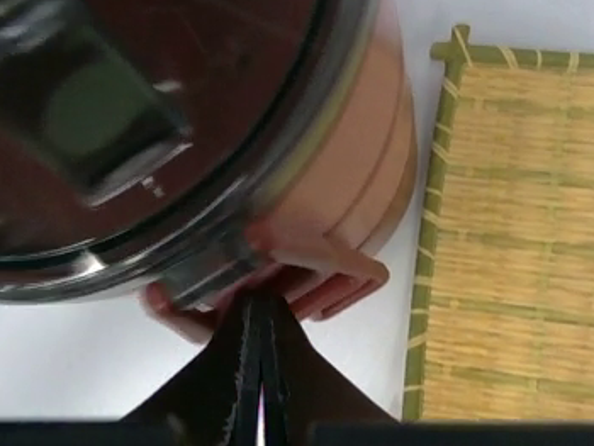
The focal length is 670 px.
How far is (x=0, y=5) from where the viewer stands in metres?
0.105

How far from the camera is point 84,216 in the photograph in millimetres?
127

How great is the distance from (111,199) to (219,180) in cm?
2.1

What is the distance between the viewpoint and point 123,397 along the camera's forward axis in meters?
0.384

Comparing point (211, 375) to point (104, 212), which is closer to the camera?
point (211, 375)

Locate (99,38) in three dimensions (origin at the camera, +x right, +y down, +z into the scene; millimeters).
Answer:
(-33, -31, 109)

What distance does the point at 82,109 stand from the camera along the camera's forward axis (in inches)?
4.40

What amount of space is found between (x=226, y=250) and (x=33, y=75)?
0.047 m

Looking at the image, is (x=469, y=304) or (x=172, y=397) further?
(x=469, y=304)

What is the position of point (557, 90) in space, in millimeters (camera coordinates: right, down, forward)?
(131, -67, 340)

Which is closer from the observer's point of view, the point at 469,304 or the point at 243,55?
the point at 243,55

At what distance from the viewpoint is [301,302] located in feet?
0.554

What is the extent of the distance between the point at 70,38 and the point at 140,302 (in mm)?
295

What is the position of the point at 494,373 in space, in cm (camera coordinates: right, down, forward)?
(9.8, 7.5, 33.5)

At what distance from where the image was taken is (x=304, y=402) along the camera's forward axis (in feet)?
0.285

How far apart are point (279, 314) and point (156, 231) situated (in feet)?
0.094

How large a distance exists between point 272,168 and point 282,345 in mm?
34

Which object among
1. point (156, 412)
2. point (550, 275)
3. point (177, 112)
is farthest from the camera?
point (550, 275)

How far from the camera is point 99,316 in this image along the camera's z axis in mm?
392

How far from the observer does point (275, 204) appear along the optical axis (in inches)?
5.18

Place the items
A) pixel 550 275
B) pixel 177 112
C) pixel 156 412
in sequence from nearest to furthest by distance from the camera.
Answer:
pixel 156 412, pixel 177 112, pixel 550 275

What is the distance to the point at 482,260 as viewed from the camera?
0.343m
